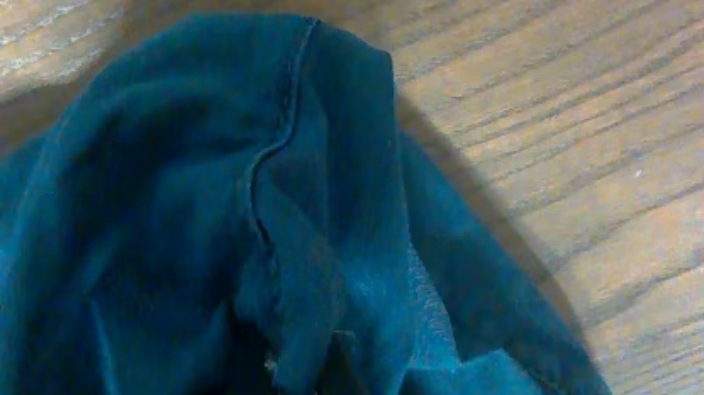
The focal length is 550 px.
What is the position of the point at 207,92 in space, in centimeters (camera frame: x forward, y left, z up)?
(12.7, 3.4, 2.5)

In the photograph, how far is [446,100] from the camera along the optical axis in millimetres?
157

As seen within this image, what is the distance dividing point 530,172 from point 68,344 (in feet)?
0.434

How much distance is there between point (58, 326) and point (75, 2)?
81mm

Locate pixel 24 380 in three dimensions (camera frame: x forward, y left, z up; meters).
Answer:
(0.120, 0.075, -0.042)

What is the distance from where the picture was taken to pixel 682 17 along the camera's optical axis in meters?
0.159

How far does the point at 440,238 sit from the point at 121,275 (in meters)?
0.086

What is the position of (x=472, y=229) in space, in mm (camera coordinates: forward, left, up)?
(165, -34, -9)

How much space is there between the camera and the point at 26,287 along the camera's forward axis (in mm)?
120

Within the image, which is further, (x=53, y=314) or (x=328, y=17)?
(x=328, y=17)

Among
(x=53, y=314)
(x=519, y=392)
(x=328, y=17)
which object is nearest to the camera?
(x=53, y=314)

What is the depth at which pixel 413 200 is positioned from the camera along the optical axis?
0.158 m

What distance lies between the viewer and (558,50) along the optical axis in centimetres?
15.7

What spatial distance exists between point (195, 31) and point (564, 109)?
0.105 meters

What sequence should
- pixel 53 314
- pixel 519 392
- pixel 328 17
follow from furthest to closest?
1. pixel 519 392
2. pixel 328 17
3. pixel 53 314

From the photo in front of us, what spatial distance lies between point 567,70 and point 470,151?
3.5cm

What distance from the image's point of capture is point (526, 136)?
16.4 centimetres

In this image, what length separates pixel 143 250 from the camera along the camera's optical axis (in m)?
0.123

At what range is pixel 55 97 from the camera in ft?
0.457

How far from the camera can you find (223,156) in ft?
0.413

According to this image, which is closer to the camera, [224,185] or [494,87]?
[224,185]

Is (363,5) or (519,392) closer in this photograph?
(363,5)

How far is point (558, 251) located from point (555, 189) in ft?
0.068
